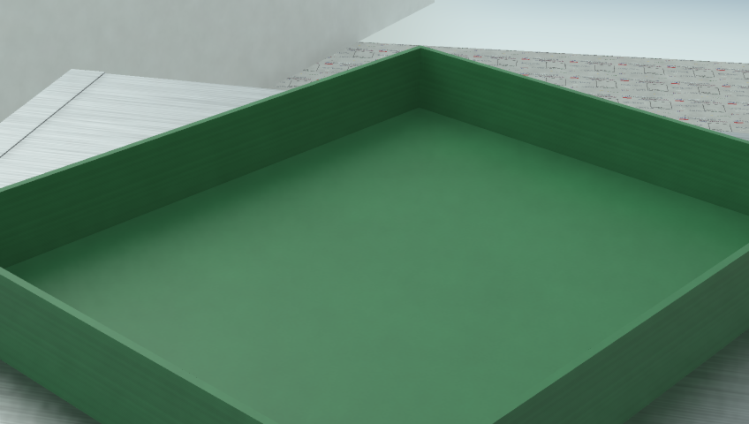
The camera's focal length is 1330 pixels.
Need depth of the point at (730, 287) from the camera. Measure in cm. Just the number.
36.1
Compared with the point at (727, 254), is the point at (673, 344) closer to the camera? Yes or no?
Yes
Estimate the camera's range to the point at (169, 400). Measure in cm. Just the number.
30.7
Give the 3D distance separating the point at (673, 344) and the point at (730, 287). Measure in cm. Just the number.
2.9
How far does the camera sit from the point at (637, 239), in cm? Just the number.
42.4
